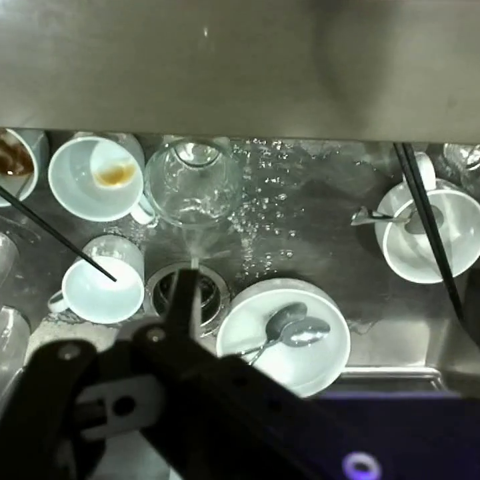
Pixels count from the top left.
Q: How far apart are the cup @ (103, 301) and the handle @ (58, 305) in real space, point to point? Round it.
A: Estimated: 7 cm.
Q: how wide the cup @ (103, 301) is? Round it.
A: Around 9 cm across.
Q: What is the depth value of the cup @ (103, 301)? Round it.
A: Depth: 56 cm.
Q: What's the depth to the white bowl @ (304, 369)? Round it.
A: Looks like 65 cm.
